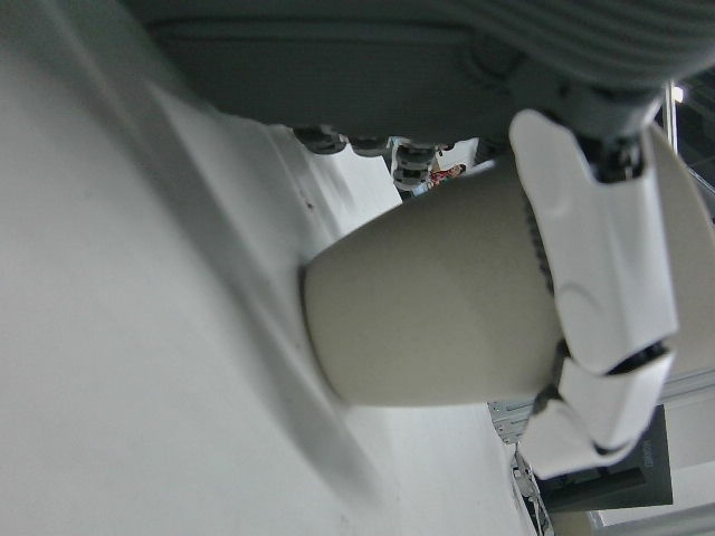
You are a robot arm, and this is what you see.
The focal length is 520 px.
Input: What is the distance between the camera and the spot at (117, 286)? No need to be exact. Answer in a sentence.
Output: The camera is separated from the spot at (117, 286) by 8 centimeters.
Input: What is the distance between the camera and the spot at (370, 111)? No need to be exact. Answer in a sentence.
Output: The camera is separated from the spot at (370, 111) by 10 centimeters.
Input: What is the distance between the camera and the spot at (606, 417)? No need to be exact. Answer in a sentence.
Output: The camera is separated from the spot at (606, 417) by 9 centimeters.
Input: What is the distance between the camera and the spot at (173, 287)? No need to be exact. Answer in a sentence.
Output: The camera is separated from the spot at (173, 287) by 10 centimeters.
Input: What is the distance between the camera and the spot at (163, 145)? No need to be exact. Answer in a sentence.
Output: The camera is separated from the spot at (163, 145) by 11 centimeters.
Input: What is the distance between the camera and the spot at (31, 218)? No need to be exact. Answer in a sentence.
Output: The camera is separated from the spot at (31, 218) by 7 centimeters.
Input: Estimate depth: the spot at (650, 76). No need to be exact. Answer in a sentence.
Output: In this image, the depth of the spot at (650, 76) is roughly 6 centimeters.
